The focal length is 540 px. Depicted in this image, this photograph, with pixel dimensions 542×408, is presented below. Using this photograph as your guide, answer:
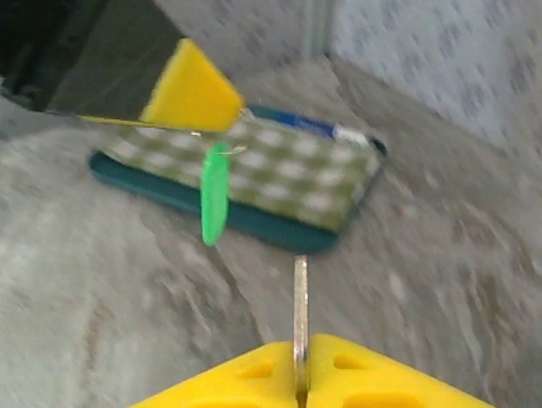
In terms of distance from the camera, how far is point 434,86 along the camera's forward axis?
2.491ft

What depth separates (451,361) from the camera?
0.44 meters

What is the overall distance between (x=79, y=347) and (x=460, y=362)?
1.001ft

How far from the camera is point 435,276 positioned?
510 millimetres

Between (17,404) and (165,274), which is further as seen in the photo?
(165,274)

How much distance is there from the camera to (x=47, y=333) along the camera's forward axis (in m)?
0.46

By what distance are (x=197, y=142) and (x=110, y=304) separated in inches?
9.96

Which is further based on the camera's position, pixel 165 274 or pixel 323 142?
pixel 323 142

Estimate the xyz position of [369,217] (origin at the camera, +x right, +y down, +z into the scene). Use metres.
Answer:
(0.105, 0.013, 0.574)

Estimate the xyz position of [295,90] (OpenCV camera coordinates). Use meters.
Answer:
(0.037, -0.168, 0.793)

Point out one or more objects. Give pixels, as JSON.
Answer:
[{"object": "silver key", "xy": [300, 308]}, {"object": "thin wire keyring", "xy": [226, 146]}, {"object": "tag", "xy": [214, 193]}]

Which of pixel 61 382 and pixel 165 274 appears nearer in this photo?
pixel 61 382

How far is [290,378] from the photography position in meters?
0.08

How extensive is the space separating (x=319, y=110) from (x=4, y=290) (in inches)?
17.63

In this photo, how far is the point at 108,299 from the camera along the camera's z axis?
0.49 meters

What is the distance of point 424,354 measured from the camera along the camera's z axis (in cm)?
44.3

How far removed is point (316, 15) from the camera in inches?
35.18

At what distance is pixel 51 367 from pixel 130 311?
73mm
